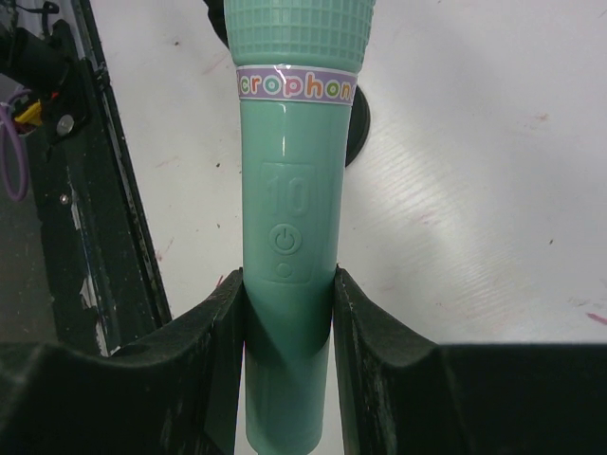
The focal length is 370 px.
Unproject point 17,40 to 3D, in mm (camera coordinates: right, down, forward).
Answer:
(-340, -223, 434)

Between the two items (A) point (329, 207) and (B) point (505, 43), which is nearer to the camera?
(A) point (329, 207)

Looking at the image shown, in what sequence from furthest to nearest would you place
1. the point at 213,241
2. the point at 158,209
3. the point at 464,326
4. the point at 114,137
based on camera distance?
the point at 114,137 → the point at 158,209 → the point at 213,241 → the point at 464,326

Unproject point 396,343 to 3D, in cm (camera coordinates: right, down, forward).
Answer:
(1.9, 2.3, 7.6)

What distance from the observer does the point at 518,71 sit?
0.291 metres

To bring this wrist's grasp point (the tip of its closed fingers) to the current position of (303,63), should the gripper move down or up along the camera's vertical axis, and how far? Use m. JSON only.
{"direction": "up", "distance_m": 0.064}

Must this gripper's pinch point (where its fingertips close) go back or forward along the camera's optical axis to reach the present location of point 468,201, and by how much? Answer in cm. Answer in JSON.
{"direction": "forward", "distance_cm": 13.3}

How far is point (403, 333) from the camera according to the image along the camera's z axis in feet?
0.273

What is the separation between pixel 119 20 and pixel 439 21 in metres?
0.415

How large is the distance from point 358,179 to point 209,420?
25.9 cm

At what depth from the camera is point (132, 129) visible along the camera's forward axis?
43.4 cm

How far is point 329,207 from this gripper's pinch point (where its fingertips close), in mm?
45

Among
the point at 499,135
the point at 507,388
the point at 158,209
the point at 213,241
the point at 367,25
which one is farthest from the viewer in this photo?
the point at 158,209

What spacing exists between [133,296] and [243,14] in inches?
13.50

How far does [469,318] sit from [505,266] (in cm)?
4.4

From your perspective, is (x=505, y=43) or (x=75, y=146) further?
(x=75, y=146)

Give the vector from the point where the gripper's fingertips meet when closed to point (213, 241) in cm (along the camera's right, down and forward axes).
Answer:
(-8.2, -0.8, 20.8)

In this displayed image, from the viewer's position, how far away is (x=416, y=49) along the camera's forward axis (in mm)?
327

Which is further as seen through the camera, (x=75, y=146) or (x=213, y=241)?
(x=75, y=146)

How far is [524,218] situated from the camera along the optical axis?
0.872 feet

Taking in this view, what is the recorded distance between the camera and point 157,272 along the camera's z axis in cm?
37.5

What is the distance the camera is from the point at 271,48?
97mm

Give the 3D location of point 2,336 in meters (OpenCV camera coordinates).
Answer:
(-0.356, 0.125, 0.431)

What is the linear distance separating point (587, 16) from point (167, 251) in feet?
1.345

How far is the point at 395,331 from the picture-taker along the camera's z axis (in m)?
0.085

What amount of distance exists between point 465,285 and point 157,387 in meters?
0.255

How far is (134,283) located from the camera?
37.9 centimetres
